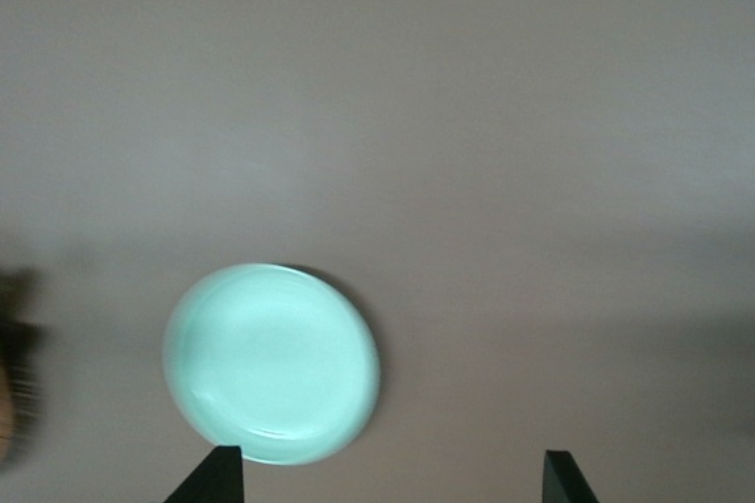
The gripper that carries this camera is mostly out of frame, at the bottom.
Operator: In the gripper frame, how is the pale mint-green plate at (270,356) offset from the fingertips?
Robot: 14.5 centimeters left / 3.8 centimeters down / 34.1 centimeters forward.
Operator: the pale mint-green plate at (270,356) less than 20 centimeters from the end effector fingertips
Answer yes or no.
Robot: No.
